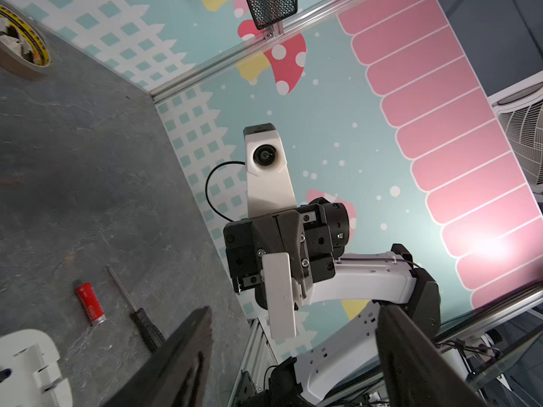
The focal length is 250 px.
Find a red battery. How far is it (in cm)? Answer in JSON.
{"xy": [86, 295], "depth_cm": 29.2}
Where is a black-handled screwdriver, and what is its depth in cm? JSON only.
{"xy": [153, 339], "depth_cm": 35.3}
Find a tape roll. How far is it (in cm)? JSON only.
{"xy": [0, 30], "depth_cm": 33.3}
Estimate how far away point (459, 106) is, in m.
0.778
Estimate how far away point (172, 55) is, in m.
0.700
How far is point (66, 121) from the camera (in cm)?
38.9
